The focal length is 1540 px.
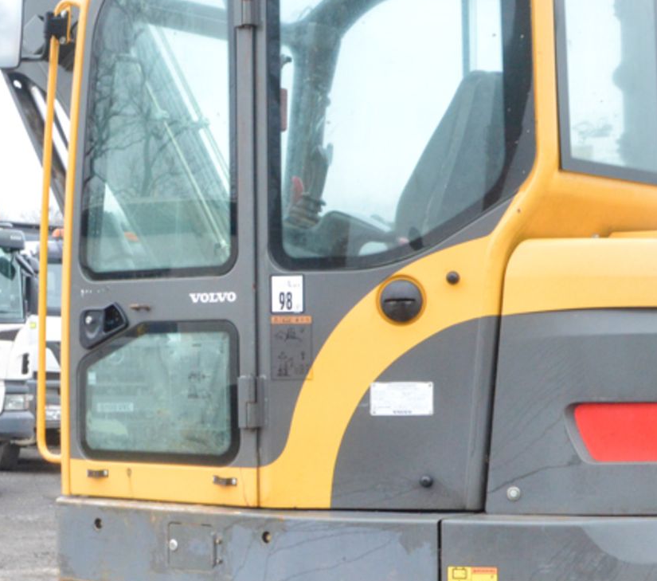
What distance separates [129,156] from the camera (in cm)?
482

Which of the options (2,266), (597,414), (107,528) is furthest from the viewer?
(2,266)

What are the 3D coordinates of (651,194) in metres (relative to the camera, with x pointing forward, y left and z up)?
(4.50, -0.94, 0.28)

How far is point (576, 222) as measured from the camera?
167 inches

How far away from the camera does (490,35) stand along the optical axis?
420 cm

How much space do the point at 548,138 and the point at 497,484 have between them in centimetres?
92

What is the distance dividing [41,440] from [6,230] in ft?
40.8

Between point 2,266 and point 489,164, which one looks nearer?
point 489,164

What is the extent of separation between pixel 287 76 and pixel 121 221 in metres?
0.77

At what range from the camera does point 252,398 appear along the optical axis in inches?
173

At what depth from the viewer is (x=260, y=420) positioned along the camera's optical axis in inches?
172

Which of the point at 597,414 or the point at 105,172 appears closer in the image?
the point at 597,414

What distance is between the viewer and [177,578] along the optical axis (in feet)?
14.8

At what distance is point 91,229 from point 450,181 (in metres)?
1.28

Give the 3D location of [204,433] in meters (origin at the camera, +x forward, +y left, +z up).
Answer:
(4.53, 0.37, -0.42)

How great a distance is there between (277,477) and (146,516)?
506mm

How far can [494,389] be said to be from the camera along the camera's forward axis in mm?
4074

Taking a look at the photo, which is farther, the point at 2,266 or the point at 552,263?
the point at 2,266

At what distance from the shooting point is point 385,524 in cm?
412

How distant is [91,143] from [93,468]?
1018 millimetres

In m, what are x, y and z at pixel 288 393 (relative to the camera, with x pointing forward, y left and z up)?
(4.34, 0.11, -0.29)

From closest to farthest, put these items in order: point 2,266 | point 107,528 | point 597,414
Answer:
point 597,414 → point 107,528 → point 2,266

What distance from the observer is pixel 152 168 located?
474cm
